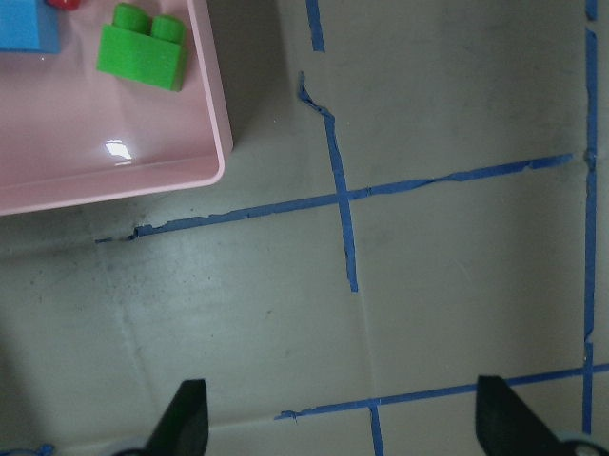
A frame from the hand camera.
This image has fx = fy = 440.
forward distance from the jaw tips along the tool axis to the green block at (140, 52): 21 centimeters
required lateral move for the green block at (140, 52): Left
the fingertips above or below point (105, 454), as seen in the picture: Above
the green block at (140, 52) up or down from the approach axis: Up
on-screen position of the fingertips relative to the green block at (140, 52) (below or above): Below
